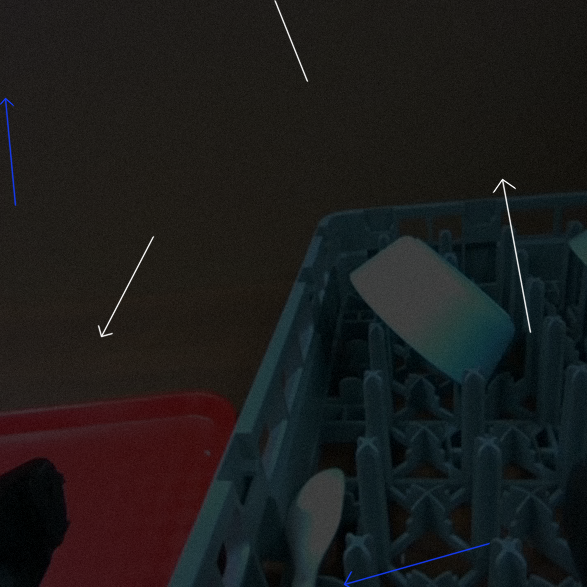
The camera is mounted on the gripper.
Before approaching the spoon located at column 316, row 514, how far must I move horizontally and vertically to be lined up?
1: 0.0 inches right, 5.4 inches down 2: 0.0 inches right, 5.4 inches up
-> 1
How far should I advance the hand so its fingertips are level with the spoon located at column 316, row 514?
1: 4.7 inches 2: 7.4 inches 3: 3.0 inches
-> 1
